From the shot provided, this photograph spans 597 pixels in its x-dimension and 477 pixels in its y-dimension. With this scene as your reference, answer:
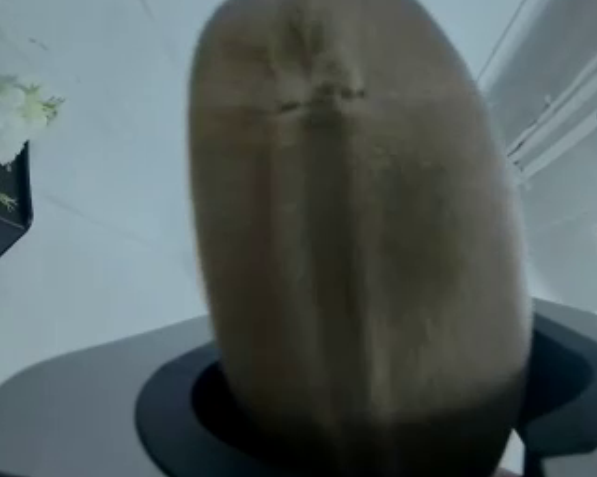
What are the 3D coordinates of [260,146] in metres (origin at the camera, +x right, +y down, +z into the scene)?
(-0.009, -0.020, 0.063)

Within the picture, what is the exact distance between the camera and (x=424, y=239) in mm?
58

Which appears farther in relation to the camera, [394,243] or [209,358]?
[209,358]

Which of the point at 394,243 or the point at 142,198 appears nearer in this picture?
the point at 394,243

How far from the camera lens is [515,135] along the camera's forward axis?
149.8 centimetres

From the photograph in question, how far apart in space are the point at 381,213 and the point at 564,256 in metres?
3.072

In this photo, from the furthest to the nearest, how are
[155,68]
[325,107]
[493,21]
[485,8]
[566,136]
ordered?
[566,136]
[493,21]
[485,8]
[155,68]
[325,107]

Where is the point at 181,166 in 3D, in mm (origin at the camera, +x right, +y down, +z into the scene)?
(-237, -132, 569)

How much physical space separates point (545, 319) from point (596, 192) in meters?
2.629

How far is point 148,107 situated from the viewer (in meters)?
0.404

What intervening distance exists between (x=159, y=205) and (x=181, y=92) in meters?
0.295

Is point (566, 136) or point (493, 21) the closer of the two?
point (493, 21)

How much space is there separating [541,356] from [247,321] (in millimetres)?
81

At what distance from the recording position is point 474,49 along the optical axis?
728mm

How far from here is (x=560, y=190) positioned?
1.699 m

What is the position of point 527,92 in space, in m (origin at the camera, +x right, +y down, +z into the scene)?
(1.637, -1.042, 1.403)

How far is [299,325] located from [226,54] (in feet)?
0.220

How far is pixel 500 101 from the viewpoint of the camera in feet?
5.006

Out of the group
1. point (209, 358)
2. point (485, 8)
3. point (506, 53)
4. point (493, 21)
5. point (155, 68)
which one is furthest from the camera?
point (506, 53)

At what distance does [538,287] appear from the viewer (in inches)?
92.99

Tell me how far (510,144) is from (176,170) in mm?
2128

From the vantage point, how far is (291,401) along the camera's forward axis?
0.075 m

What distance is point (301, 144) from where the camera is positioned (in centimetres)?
6.0
